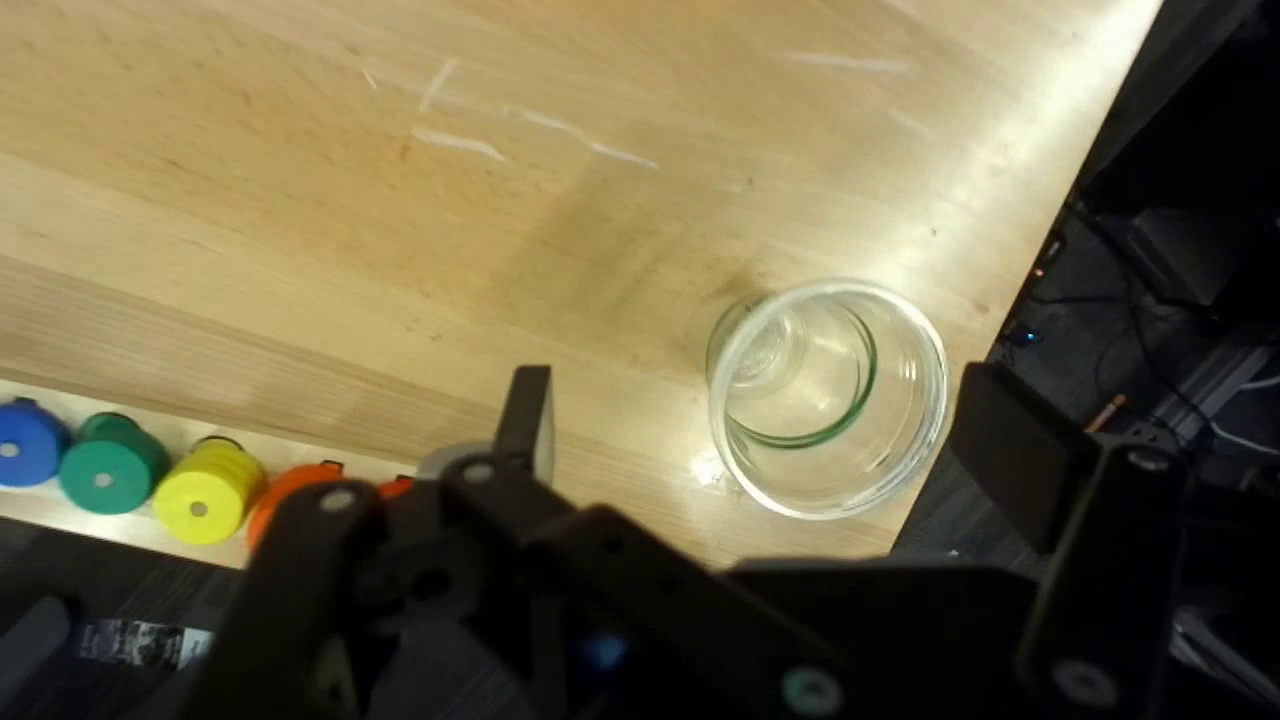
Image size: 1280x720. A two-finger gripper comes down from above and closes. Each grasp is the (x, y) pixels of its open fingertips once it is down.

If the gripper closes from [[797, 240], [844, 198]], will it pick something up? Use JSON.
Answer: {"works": false, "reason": "misses"}

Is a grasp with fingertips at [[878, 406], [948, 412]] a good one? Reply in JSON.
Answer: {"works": true}

